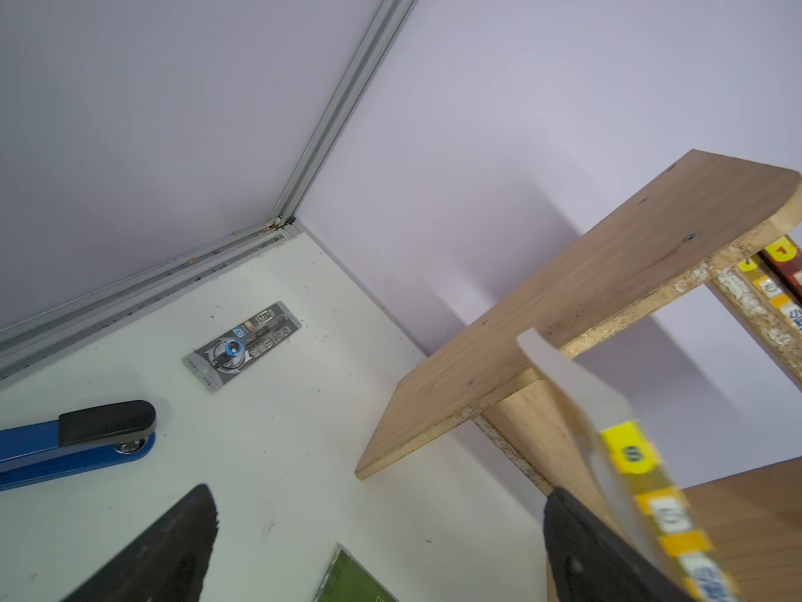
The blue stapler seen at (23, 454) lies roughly 311 millimeters from the fingertips.
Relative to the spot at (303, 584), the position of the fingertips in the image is higher.
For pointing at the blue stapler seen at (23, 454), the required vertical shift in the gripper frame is down.
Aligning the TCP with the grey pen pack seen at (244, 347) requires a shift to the left.
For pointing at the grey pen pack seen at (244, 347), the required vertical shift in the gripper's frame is down.
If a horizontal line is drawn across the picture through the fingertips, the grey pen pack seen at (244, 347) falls above it.
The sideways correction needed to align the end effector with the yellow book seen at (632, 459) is 90 millimeters right.
